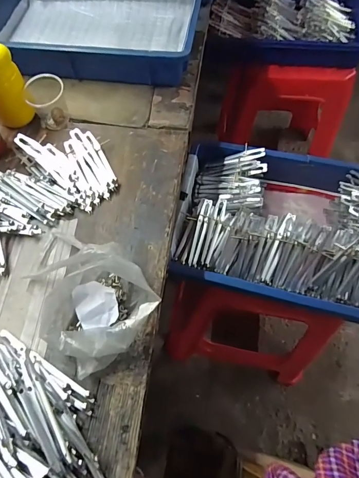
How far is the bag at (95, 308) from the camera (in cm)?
42.1
